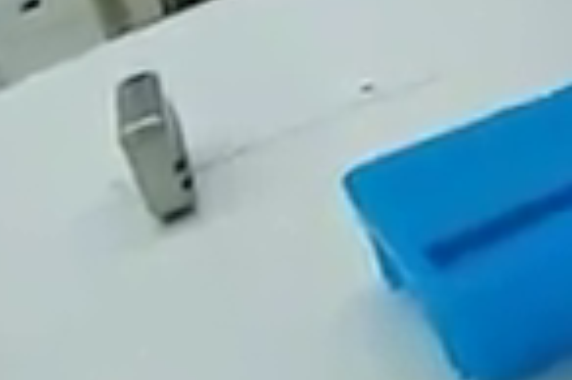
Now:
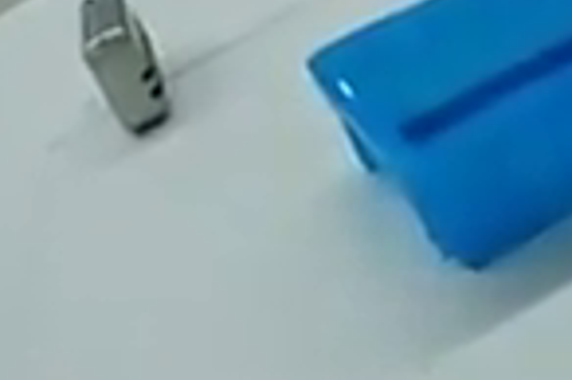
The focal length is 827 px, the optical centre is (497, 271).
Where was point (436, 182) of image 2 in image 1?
[458, 307]
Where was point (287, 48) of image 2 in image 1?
[317, 157]
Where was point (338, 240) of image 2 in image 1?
[359, 353]
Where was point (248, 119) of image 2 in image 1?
[274, 221]
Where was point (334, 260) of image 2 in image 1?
[354, 371]
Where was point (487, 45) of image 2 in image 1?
[515, 174]
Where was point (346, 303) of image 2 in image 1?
out of view
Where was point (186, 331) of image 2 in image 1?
out of view
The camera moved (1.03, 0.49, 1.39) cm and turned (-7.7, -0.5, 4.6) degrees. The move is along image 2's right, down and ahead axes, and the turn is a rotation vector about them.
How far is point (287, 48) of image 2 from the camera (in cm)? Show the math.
In image 1: (317, 157)
Lens distortion: too large to triangulate
Estimated depth ≈ 48.9 cm
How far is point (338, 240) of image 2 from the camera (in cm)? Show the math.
In image 1: (359, 353)
Lens distortion: small
Without the rotation = (359, 353) rotated by (7.7, 0.5, -4.6) degrees = (370, 252)
Shift in x = 370 - 338 = 32 px
Pixels from centre = 370 - 497 = -127 px
Depth = (focal length × move right - pixels from centre × move ahead) / shift = (827 × 1.03 - (-127) × 1.39) / 32 = (851.81 - (-176.53)) / 32 = 1028.34 / 32 = 32.1 cm
